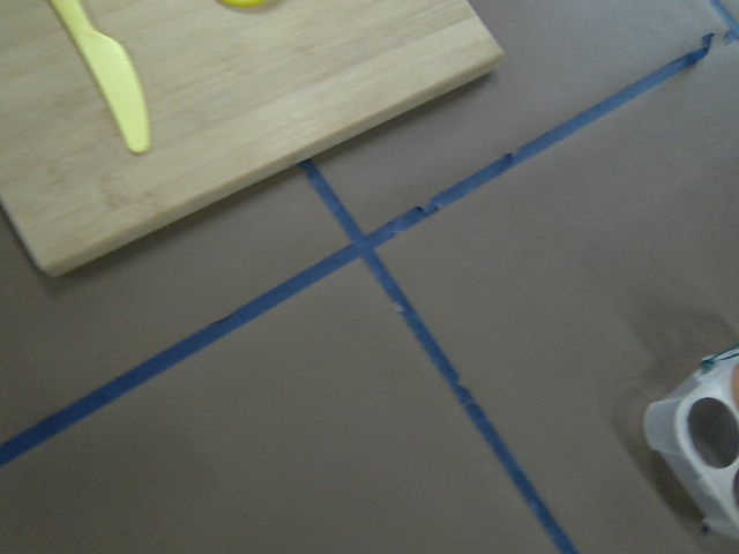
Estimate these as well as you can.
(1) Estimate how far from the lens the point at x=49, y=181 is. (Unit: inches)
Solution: Approx. 11.7 inches.
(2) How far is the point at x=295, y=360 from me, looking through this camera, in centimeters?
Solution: Approx. 31.2 centimeters.
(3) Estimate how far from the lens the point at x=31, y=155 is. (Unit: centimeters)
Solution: Approx. 29.9 centimeters.
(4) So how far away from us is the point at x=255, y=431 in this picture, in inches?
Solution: Approx. 11.8 inches.
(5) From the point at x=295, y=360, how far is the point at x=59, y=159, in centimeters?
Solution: Approx. 17.4 centimeters.
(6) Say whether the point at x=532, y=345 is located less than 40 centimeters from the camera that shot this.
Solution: Yes.
